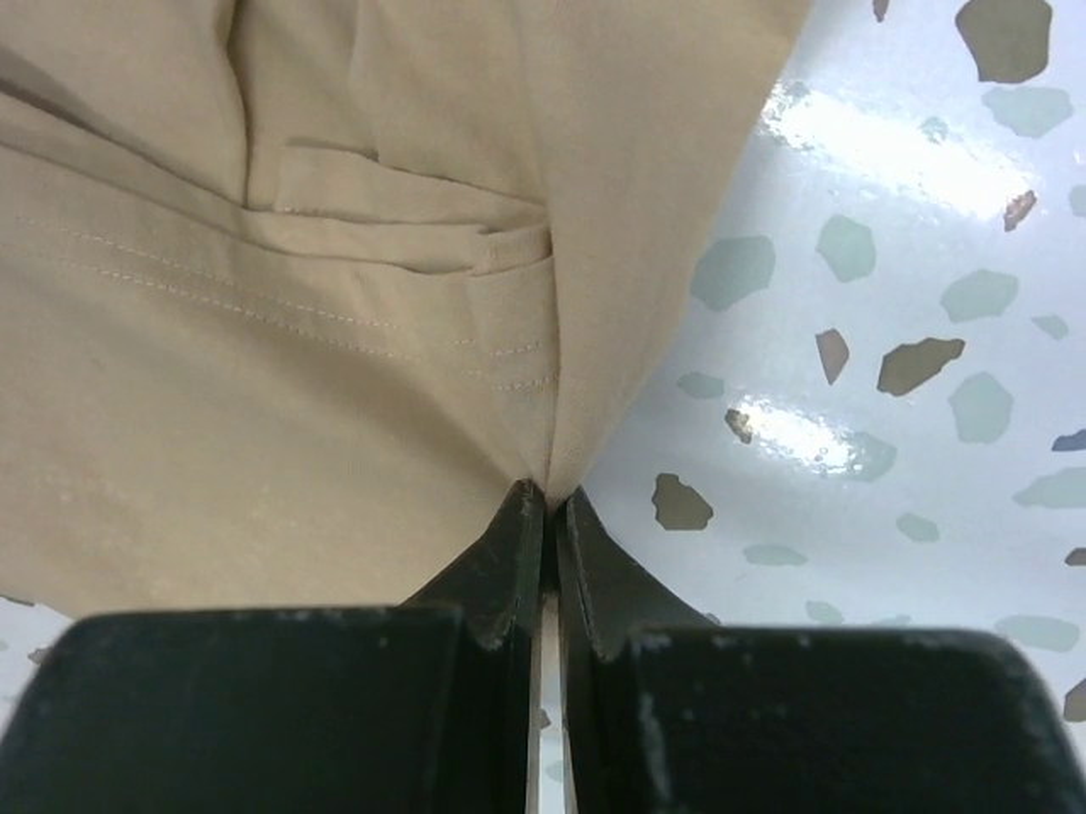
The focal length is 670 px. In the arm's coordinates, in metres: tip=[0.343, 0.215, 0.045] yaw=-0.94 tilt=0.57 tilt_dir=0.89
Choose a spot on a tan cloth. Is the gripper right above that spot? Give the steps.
Tan cloth: pixel (348, 262)
Where the gripper would land: (567, 455)
Offset right in the image ≈ -0.053 m
Offset up in the image ≈ 0.050 m
Image right, in the arm's axes = (cos(yaw), sin(yaw)) = (cos(-0.94), sin(-0.94)) = (0.590, -0.808)
Image up, in the arm's axes = (-sin(yaw), cos(yaw)) = (0.808, 0.590)
Move = offset right × image right + offset up × image up = -0.053 × (0.590, -0.808) + 0.050 × (0.808, 0.590) = (0.009, 0.072) m
Target = tip + move = (0.343, 0.215) + (0.009, 0.072) = (0.352, 0.287) m
Distance to move = √(0.009² + 0.072²) = 0.073 m
Lined up (within 0.02 m)? 0.073 ≥ 0.02, so no
